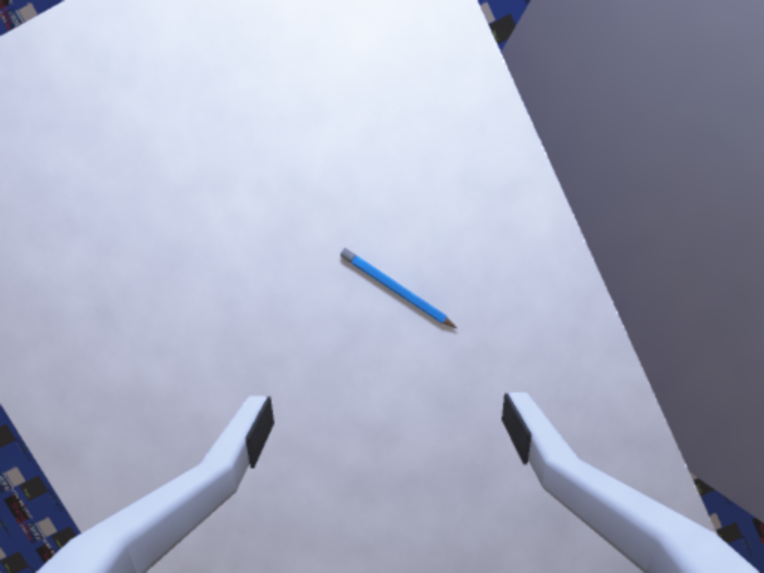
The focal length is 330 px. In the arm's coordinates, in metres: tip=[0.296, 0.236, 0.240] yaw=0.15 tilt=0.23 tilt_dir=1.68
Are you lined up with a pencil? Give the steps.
Pencil: pixel (396, 287)
Spot straight below the gripper: (383, 315)
Offset right in the picture ≈ 0.012 m
Offset up in the picture ≈ 0.026 m
Picture right, in the arm's axes = (cos(yaw), sin(yaw)) = (cos(0.15), sin(0.15)) = (0.989, 0.149)
Picture up, in the arm's axes = (-sin(yaw), cos(yaw)) = (-0.149, 0.989)
Move = offset right × picture right + offset up × picture up = 0.012 × (0.989, 0.149) + 0.026 × (-0.149, 0.989) = (0.008, 0.028) m
New position = tip + move = (0.296, 0.236) + (0.008, 0.028) = (0.304, 0.264) m
Distance to move = √(0.008² + 0.028²) = 0.029 m
Lined up (within 0.02 m)? 0.029 ≥ 0.02, so no
